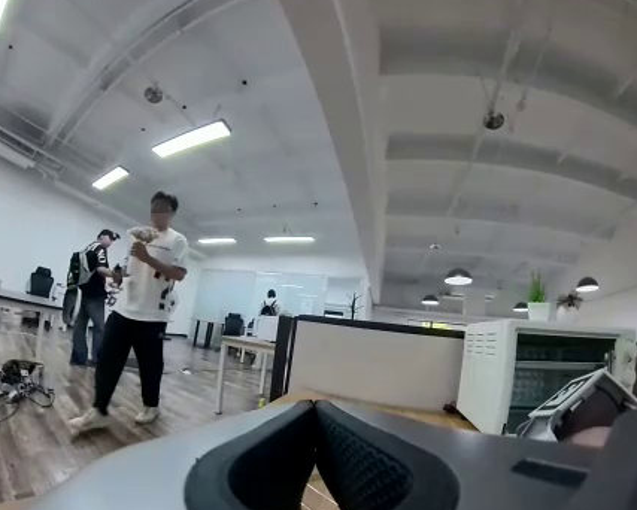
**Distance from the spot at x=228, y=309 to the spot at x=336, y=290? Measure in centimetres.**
roughly 259.2 centimetres

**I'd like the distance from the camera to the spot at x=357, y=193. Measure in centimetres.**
The depth is 192.5 centimetres.

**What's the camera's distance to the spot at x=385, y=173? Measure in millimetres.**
Looks like 3605 millimetres.

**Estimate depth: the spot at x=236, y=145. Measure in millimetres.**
3390 millimetres.

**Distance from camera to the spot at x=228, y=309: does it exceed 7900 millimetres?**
No.

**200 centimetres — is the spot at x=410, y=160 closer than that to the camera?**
No.

